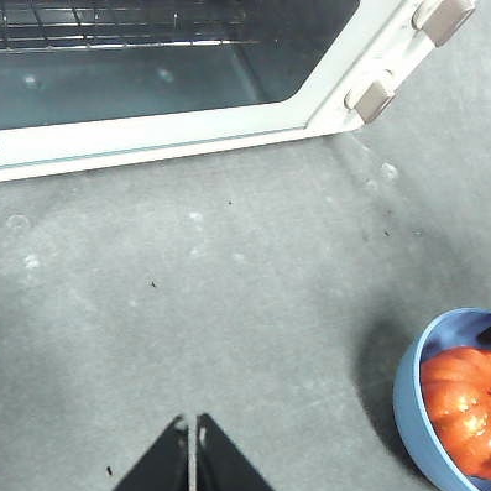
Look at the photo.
What lateral correction lines the TCP up with the pumpkin at (480, 412), in cm?

Approximately 17.4 centimeters to the right.

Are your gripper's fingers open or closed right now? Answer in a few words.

Closed or nearly closed.

How far are the tips of the gripper jaws from the bowl at (432, 447), in cm?

25.7 centimeters in a straight line.

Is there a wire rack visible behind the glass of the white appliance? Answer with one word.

Yes

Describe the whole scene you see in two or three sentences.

A white appliance that looks like a toaster oven, with a dark glass front and a wire rack inside, sits on a grey surface at the top of the view. At the lower right, a blue bowl holds a shiny orange-red, ribbed object that looks like a pumpkin or tomato. The dark tips of my gripper show at the bottom edge, and a few small dark specks are scattered on the surface.

